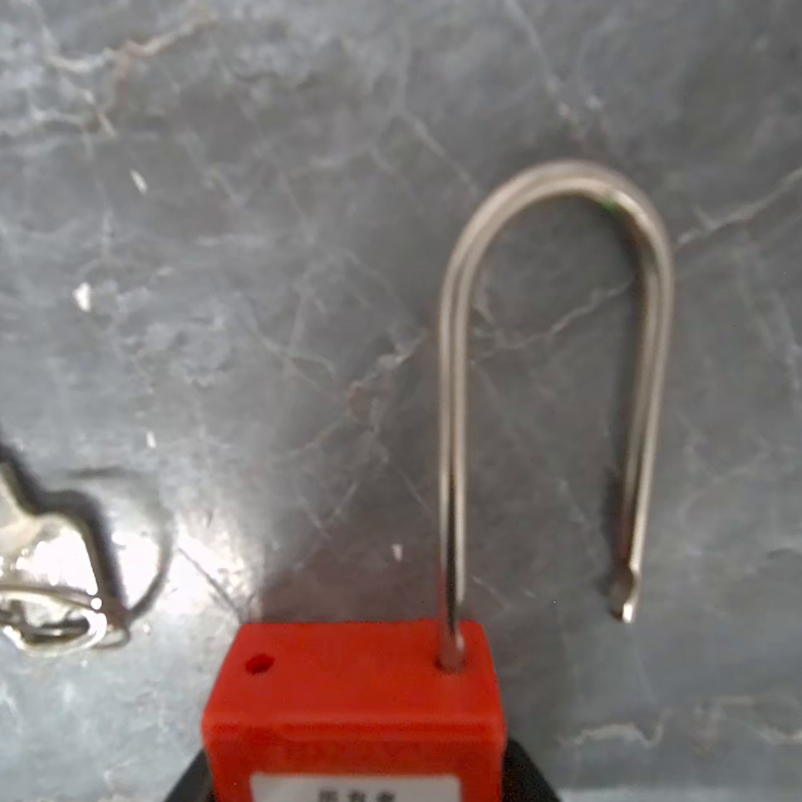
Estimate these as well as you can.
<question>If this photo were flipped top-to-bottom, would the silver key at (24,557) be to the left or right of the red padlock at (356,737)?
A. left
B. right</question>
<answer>A.</answer>
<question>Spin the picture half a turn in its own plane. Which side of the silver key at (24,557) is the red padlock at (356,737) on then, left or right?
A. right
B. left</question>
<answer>B.</answer>
